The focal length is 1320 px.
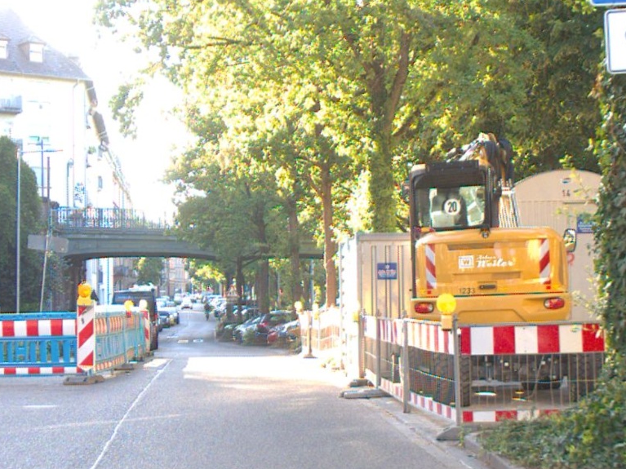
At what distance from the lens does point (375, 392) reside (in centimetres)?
1715

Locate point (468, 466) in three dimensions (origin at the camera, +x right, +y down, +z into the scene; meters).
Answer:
(1.18, 1.69, 10.09)

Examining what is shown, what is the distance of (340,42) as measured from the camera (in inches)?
1003

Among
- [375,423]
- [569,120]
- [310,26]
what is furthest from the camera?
[569,120]

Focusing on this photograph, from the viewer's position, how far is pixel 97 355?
20939 millimetres

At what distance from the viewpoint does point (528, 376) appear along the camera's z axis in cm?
1558

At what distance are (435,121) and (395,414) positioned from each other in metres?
17.2

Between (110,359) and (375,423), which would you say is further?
(110,359)

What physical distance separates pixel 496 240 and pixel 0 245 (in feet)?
128

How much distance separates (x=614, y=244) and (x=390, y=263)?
35.1ft

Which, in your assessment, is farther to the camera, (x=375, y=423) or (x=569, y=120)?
(x=569, y=120)

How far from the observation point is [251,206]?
56.6 meters

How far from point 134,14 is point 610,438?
1723 cm

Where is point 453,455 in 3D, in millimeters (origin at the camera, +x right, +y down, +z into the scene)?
(1145, 1725, 10804)

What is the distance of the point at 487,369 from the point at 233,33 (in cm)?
1173

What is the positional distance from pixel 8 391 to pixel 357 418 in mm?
7012

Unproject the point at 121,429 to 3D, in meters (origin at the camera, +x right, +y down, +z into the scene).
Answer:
(-1.93, 1.87, 13.15)

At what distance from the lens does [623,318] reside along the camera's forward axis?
10302 mm

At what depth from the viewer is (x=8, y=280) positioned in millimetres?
52183

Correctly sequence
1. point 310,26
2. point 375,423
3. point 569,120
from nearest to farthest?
point 375,423 → point 310,26 → point 569,120

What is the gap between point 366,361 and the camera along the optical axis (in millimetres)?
19986

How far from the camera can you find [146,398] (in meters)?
17.2
